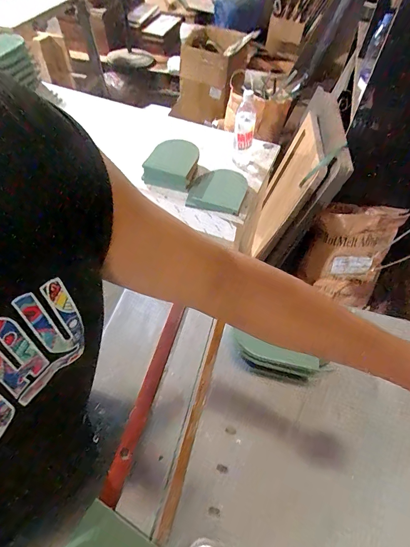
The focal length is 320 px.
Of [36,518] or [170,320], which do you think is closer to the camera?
[36,518]

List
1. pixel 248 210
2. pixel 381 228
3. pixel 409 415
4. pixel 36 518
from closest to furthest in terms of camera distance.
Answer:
pixel 36 518, pixel 409 415, pixel 248 210, pixel 381 228

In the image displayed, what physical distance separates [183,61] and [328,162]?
5.770 feet

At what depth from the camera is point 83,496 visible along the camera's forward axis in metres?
0.51

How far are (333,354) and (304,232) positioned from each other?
1.23 m

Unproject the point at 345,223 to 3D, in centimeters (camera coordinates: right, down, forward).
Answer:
(60.6, -21.5, 134.9)

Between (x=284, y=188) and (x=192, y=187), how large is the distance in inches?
30.28

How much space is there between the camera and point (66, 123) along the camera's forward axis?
0.24 metres

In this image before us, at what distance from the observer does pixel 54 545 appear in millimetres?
467

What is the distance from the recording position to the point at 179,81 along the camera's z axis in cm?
254.0

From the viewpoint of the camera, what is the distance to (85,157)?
246mm

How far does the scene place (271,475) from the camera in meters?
0.53

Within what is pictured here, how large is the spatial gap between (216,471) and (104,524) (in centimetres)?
18.9

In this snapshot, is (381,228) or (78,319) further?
(381,228)

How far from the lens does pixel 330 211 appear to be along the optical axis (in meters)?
1.37

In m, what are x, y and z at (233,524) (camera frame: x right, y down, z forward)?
(0.046, 0.394, 0.491)

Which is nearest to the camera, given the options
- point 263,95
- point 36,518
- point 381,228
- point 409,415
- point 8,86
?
point 8,86

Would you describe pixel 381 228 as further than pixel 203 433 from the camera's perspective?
Yes

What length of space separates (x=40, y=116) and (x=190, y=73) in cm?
253.1

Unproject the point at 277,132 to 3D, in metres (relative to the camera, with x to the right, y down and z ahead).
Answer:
(0.396, -0.773, 1.738)

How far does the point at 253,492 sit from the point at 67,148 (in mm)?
561

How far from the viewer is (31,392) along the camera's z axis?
28.6 centimetres

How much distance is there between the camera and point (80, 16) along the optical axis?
217.2 centimetres
